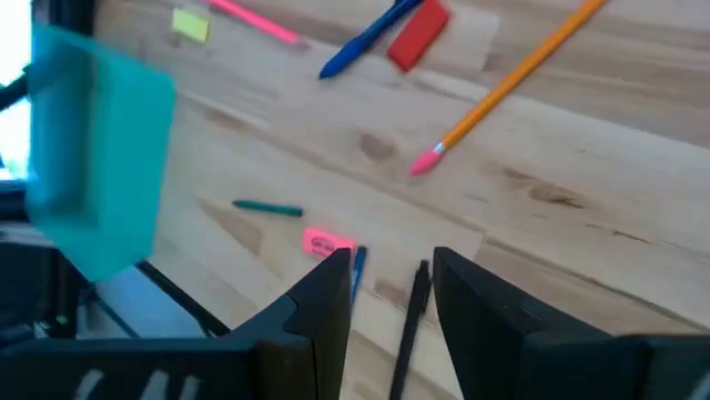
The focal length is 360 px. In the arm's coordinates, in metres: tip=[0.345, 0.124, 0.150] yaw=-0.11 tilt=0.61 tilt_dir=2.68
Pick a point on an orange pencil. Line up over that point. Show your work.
Orange pencil: at (429, 157)
Going straight down, the gripper lands at: (506, 198)
Offset right in the image: about -0.053 m
Offset up in the image: about 0.026 m
Image right, in the arm's axes = (cos(yaw), sin(yaw)) = (cos(-0.11), sin(-0.11)) = (0.994, -0.110)
Image up, in the arm's axes = (-sin(yaw), cos(yaw)) = (0.110, 0.994)
Move = offset right * image right + offset up * image up = -0.053 * (0.994, -0.110) + 0.026 * (0.110, 0.994) = (-0.050, 0.032) m
New position = tip + move = (0.345, 0.124) + (-0.050, 0.032) = (0.295, 0.156) m
Length of the move = sqrt((-0.050)^2 + 0.032^2) = 0.059 m
Lined up to begin with (within 0.02 m)? 0.059 >= 0.02, so no
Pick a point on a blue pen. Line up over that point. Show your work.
Blue pen: at (361, 42)
Going straight down, the gripper lands at: (506, 198)
Offset right in the image: about -0.110 m
Offset up in the image: about 0.111 m
Image right, in the arm's axes = (cos(yaw), sin(yaw)) = (cos(-0.11), sin(-0.11)) = (0.994, -0.110)
Image up, in the arm's axes = (-sin(yaw), cos(yaw)) = (0.110, 0.994)
Move = offset right * image right + offset up * image up = -0.110 * (0.994, -0.110) + 0.111 * (0.110, 0.994) = (-0.097, 0.122) m
New position = tip + move = (0.345, 0.124) + (-0.097, 0.122) = (0.248, 0.246) m
Length of the move = sqrt((-0.097)^2 + 0.122^2) = 0.156 m
Lined up to begin with (within 0.02 m)? 0.156 >= 0.02, so no
